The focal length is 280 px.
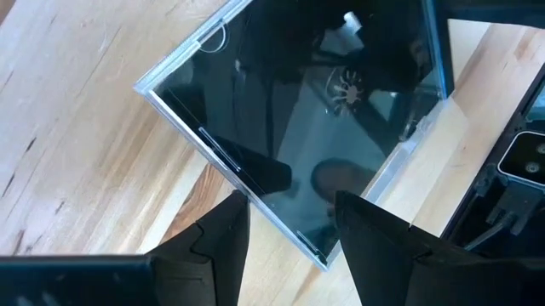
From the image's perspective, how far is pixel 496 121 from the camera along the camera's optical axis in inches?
10.41

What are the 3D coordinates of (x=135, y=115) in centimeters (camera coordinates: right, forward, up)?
(-6.1, 12.1, 1.8)

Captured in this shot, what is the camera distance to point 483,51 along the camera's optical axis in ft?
0.748

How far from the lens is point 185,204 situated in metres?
0.141

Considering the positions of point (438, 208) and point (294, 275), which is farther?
point (438, 208)

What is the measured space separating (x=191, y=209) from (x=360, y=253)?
91 millimetres

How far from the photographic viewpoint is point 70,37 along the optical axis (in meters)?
0.104

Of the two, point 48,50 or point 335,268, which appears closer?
point 48,50

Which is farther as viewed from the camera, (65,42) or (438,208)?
(438,208)

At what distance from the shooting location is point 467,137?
248mm

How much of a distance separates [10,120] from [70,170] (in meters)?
0.026

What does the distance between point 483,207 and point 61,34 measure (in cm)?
33.1

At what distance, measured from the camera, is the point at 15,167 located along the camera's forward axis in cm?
10.6

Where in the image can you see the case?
(319, 256)

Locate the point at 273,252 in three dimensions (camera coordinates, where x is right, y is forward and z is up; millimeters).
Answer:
(-1, 176, -62)

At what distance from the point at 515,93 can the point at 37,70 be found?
1.200ft

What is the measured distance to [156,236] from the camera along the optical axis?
13.8cm

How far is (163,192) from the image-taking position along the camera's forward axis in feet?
0.441
